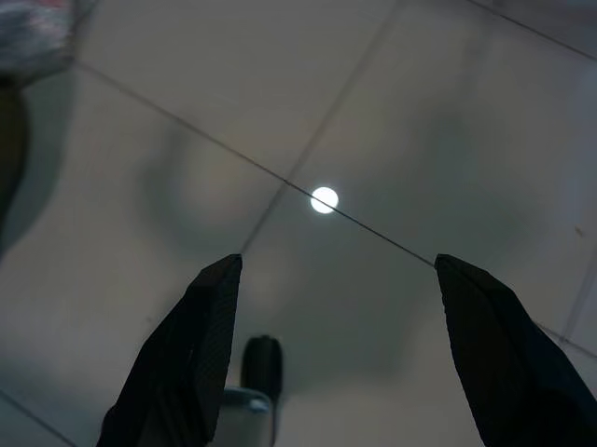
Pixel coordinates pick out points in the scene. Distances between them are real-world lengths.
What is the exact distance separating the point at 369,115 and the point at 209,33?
15.37 inches

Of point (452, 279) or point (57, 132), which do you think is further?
point (57, 132)

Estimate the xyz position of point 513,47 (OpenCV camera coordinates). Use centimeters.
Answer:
(46.7, -37.1, 82.6)

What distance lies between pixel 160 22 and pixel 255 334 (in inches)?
27.16

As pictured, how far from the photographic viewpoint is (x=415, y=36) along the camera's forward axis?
81.0 centimetres

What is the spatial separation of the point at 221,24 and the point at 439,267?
2.800ft

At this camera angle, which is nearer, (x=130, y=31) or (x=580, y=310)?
(x=580, y=310)

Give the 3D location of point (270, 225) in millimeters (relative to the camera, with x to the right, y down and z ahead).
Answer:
(-47, 13, 649)

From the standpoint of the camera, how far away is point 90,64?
0.805 metres

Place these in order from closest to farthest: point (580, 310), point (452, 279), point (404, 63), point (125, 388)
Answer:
1. point (125, 388)
2. point (452, 279)
3. point (580, 310)
4. point (404, 63)

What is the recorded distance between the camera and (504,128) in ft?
2.576

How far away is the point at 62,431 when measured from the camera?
560 millimetres

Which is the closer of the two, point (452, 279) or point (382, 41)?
point (452, 279)

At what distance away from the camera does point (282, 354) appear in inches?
23.00

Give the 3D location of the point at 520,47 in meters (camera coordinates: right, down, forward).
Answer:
(0.484, -0.371, 0.827)

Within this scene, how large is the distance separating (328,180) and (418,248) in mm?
193

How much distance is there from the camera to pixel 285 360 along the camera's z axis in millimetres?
577

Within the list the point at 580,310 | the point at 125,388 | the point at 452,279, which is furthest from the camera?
the point at 580,310

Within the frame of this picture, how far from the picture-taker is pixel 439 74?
0.793m

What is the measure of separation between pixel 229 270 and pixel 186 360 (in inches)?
1.26

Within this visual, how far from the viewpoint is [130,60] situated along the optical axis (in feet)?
2.618

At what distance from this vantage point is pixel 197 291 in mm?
88

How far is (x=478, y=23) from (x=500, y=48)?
74 mm
